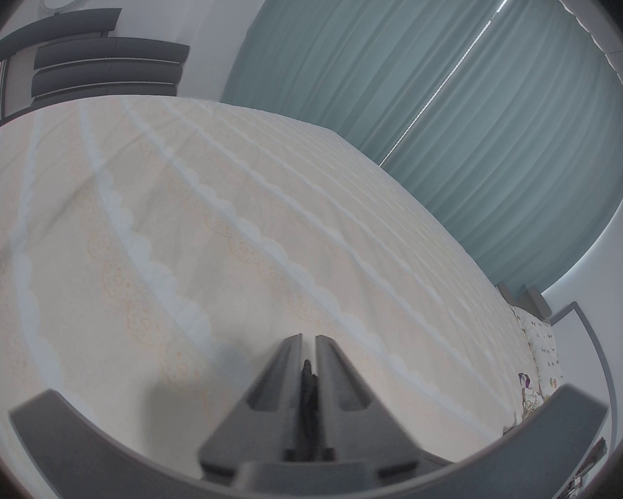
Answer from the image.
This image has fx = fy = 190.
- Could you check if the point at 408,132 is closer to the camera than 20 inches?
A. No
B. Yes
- A
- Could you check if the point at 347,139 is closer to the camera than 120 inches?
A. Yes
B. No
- A
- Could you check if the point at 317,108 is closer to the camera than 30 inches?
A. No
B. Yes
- A
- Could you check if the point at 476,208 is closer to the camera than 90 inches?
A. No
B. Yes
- B
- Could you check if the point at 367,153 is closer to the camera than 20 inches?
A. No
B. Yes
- A
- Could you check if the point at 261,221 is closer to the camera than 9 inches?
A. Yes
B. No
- A
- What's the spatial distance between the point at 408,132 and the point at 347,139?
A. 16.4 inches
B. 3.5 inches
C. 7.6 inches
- A
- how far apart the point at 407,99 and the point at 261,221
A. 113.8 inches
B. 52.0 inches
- B
